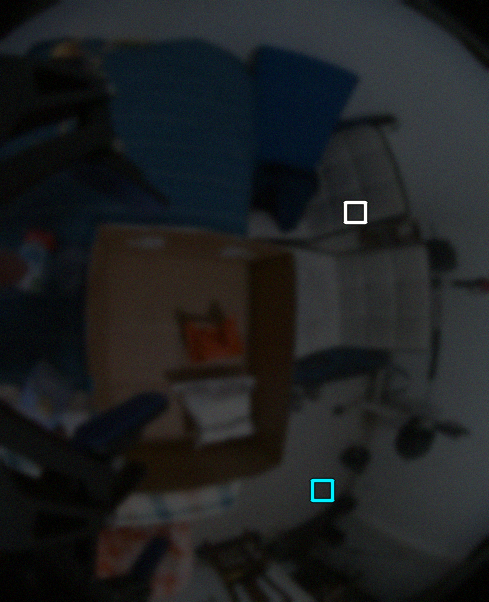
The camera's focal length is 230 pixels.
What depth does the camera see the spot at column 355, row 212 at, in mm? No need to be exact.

The spot at column 355, row 212 has a depth from the camera of 710 millimeters.

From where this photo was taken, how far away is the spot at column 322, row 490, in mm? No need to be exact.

In camera coordinates, the spot at column 322, row 490 has a depth of 1632 millimeters.

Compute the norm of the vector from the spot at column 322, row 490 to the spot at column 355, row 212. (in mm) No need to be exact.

Straight-line distance, the spot at column 322, row 490 to the spot at column 355, row 212: 2450 millimeters.

